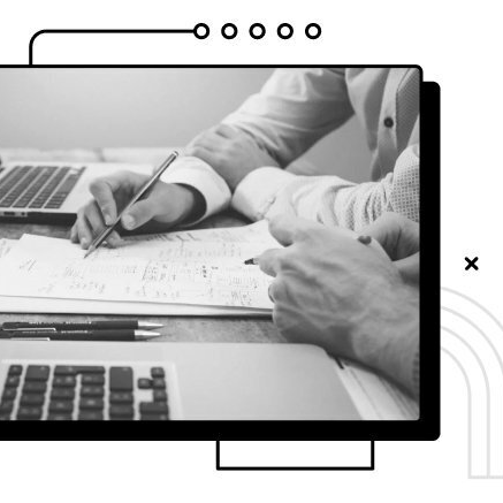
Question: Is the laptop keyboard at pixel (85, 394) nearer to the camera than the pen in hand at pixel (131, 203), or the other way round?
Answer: the laptop keyboard

